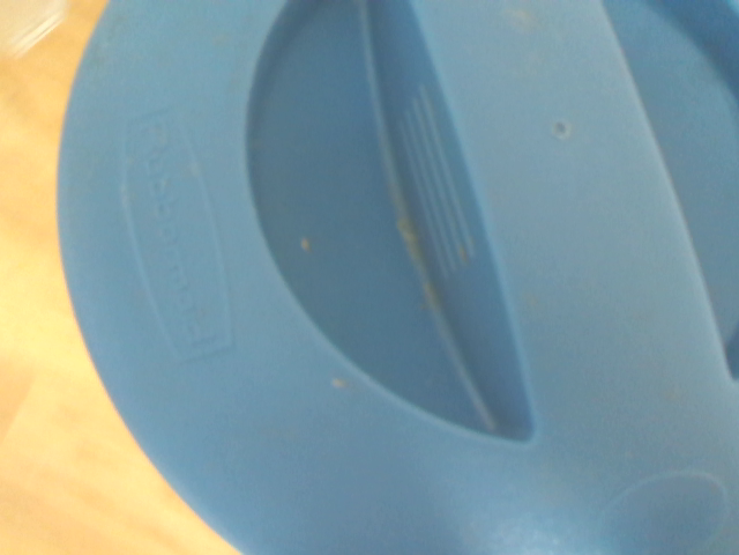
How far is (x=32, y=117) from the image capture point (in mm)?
371

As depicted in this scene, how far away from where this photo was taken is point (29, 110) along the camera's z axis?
14.59 inches

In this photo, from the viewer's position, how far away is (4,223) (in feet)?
1.202

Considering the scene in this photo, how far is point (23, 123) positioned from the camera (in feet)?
1.214
